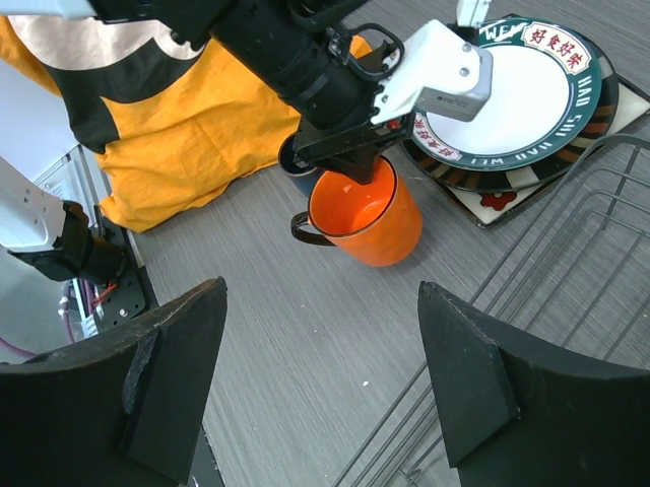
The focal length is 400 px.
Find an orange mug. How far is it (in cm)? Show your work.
Location: (350, 218)
Edges: (313, 189), (422, 227)
Span in the image = sqrt((422 - 313)^2 + (227 - 189)^2) = 115 px
True span: about 11.1 cm
Depth = focal length * true span / span in the image = 400 * 11.1 / 115 = 38.6 cm
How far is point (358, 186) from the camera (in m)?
0.40
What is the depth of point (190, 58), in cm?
46.5
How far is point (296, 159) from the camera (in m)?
0.32
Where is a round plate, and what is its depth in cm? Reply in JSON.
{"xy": [544, 96], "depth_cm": 41.9}
